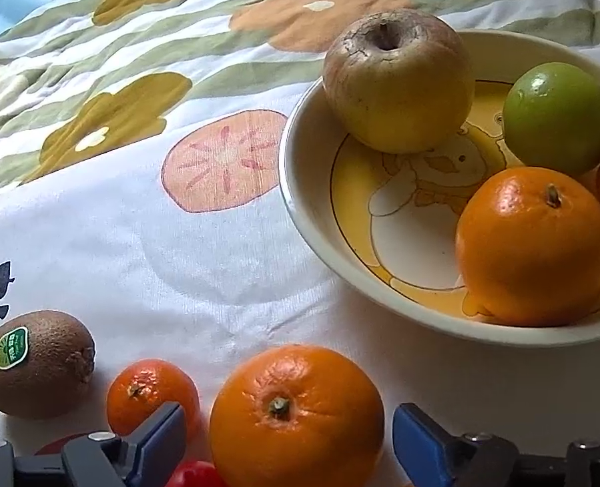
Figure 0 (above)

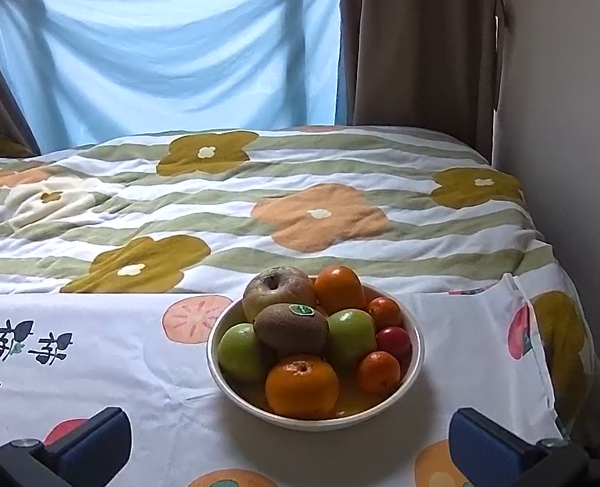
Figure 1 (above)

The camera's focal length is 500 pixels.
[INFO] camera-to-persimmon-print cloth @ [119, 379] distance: 457 millimeters.
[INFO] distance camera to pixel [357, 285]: 480 millimeters.
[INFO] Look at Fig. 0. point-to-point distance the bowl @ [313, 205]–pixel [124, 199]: 127 millimeters.
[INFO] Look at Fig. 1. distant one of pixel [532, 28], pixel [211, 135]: Pixel [211, 135].
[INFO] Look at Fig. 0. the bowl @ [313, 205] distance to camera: 211 millimeters.
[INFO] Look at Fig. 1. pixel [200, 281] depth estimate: 867 millimeters.
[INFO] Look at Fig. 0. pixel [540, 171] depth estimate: 164 millimeters.
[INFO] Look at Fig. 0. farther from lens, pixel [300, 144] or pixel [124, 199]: Pixel [124, 199].
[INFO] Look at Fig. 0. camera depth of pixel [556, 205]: 150 millimeters.
